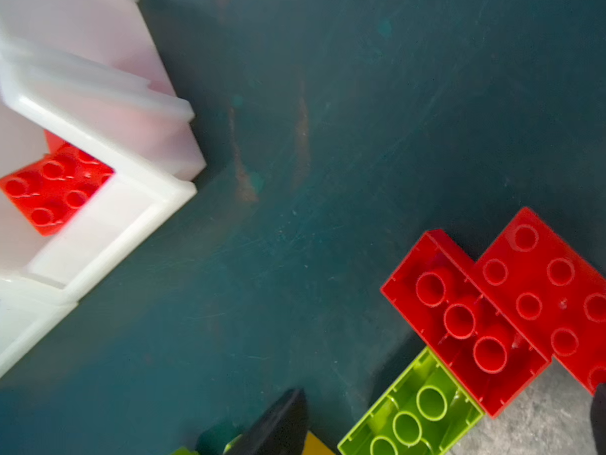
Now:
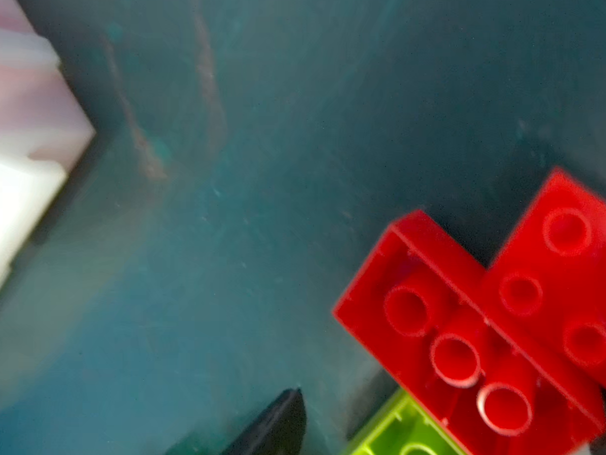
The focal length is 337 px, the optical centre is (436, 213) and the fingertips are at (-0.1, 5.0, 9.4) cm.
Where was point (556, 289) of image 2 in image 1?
[516, 271]
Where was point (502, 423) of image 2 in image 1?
[487, 365]
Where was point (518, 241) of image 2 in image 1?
[497, 241]
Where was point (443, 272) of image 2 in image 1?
[453, 260]
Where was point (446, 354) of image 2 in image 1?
[453, 317]
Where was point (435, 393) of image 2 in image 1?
[445, 347]
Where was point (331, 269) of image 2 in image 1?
[372, 270]
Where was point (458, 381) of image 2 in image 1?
[461, 336]
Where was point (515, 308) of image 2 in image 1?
[491, 281]
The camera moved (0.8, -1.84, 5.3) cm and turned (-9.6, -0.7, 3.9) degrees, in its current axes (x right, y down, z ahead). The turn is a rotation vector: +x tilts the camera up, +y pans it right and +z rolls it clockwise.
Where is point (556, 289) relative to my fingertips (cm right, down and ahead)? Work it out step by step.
Match in image 1: (516, 271)
Lens distortion: small
Without the rotation = (516, 271) rotated by (9.6, 0.7, -3.9) degrees = (521, 208)
Parallax in y = 208 - 289 = -81 px
Pixels from centre = 208 - 213 = -5 px
Depth = (focal length * move down - pixels from centre * move ahead) / parallax = (337 * (-1.84) - (-5) * 5.3) / (-81) = (-620.08 - (-26.5)) / (-81) = -593.58 / (-81) = 7.3 cm
Right of the camera ≈ 2.6 cm
Down from the camera ≈ 1.5 cm
From the fingertips = (right, down, depth) - fingertips = (2.6, 1.5, 7.3) - (-0.1, 5.0, 9.4) = (2.7, -3.5, -2.1) cm
Between the fingers? no
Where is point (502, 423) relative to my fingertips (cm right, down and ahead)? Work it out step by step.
Match in image 1: (487, 365)
Lens distortion: small
Without the rotation = (487, 365) rotated by (9.6, 0.7, -3.9) degrees = (496, 298)
Parallax in y = 298 - 423 = -125 px
Pixels from centre = 298 - 213 = 85 px
Depth = (focal length * move down - pixels from centre * move ahead) / parallax = (337 * (-1.84) - 85 * 5.3) / (-125) = (-620.08 - 450.5) / (-125) = -1070.58 / (-125) = 8.6 cm
Right of the camera ≈ 1.7 cm
Down from the camera ≈ 5.0 cm
From the fingertips = (right, down, depth) - fingertips = (1.7, 5.0, 8.6) - (-0.1, 5.0, 9.4) = (1.8, 0.0, -0.8) cm
Between the fingers? yes
